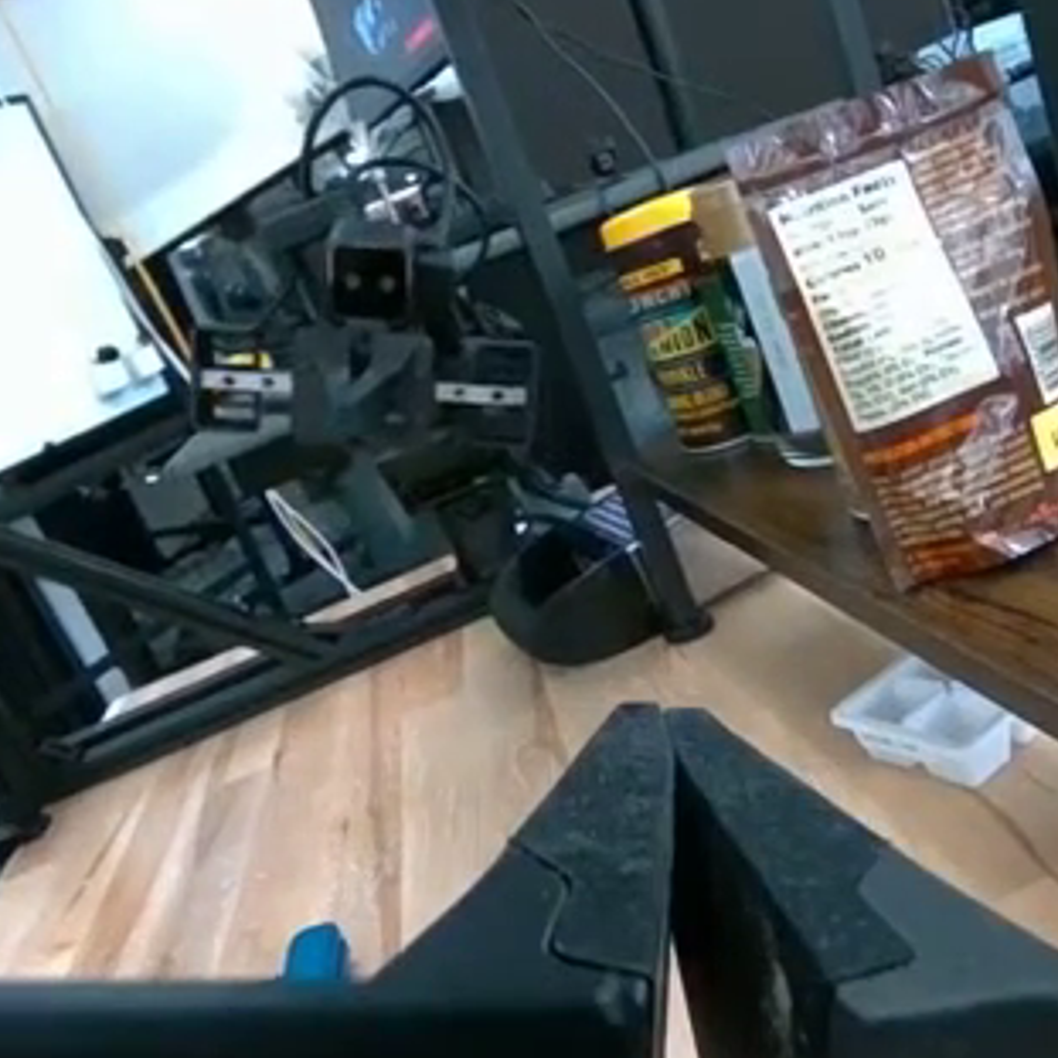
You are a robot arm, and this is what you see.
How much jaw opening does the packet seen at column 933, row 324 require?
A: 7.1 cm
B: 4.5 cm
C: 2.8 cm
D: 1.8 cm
A

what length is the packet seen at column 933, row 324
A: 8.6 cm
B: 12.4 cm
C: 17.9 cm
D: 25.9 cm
B

